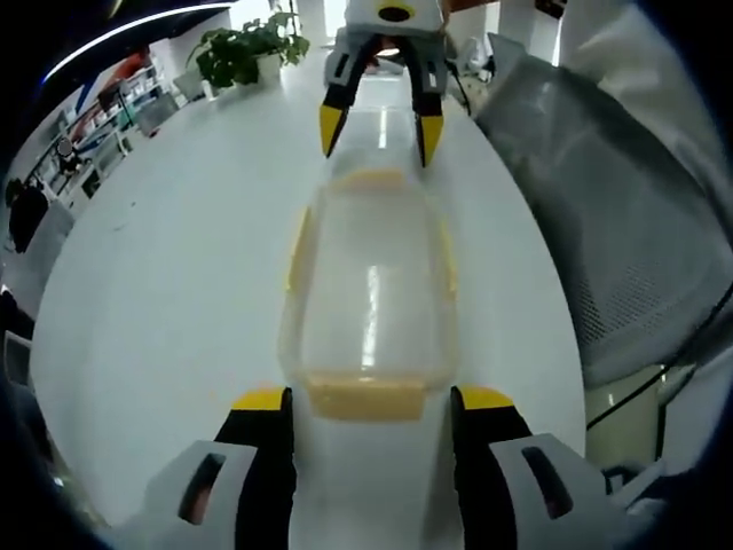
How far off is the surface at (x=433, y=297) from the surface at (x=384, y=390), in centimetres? around 7.1 centimetres
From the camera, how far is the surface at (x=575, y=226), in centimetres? around 18.3 centimetres
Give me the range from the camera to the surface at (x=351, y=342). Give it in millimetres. around 148 millimetres
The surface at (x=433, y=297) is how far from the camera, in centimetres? around 16.4 centimetres
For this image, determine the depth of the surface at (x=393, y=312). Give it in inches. around 6.2 inches
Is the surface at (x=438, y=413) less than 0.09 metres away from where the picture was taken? no
